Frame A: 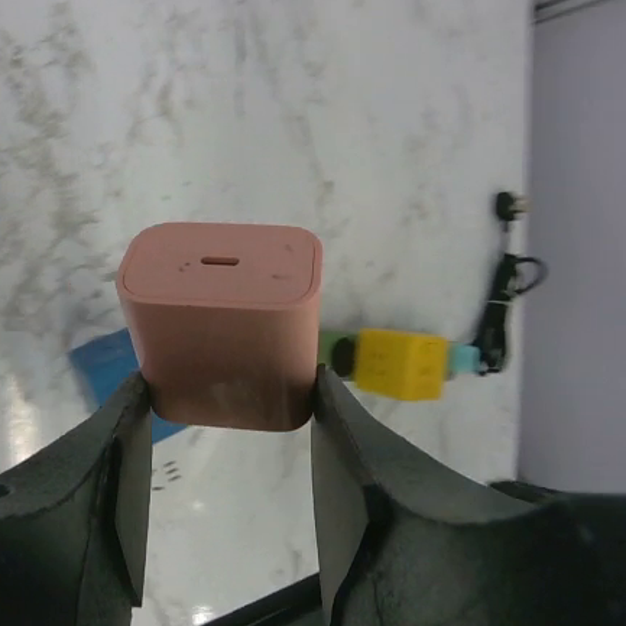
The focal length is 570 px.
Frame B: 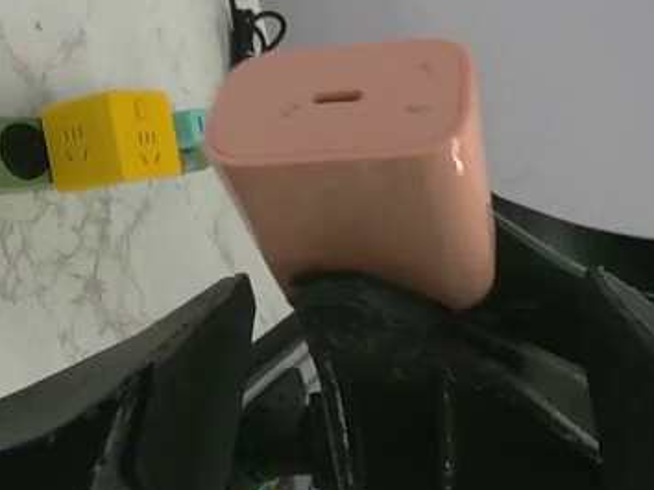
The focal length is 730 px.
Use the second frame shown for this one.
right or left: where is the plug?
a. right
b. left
b.
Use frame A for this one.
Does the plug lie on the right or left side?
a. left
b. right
b.
